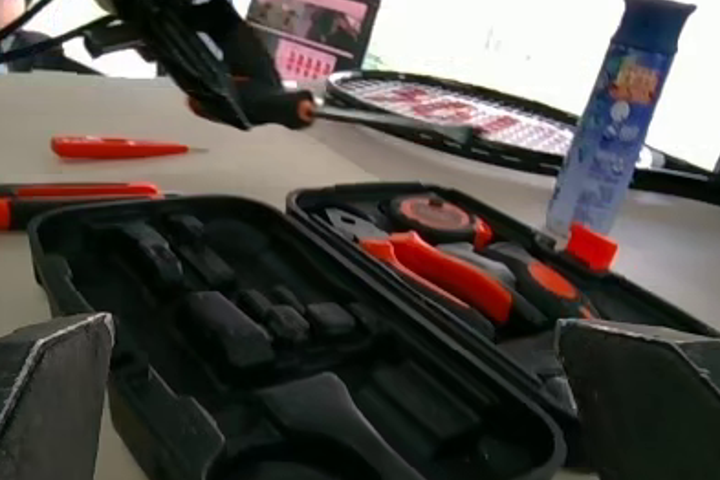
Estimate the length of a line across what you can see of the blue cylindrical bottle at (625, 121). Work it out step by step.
Actual size ≈ 4.5 cm
Opposite edges: (587, 107), (648, 130)
Size in the image = √((648 − 587)² + (130 − 107)²) = 65 px
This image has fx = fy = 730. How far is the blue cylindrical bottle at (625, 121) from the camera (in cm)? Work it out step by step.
Distance = focal length × actual size ÷ size in the image = 730 × 4.5 ÷ 65 = 50.5 cm
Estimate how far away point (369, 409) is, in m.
0.28
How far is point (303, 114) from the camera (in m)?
0.42
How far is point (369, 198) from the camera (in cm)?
44.7
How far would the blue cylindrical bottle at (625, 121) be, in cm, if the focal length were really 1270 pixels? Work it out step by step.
Distance = focal length × actual size ÷ size in the image = 1270 × 4.5 ÷ 65 = 87.9 cm
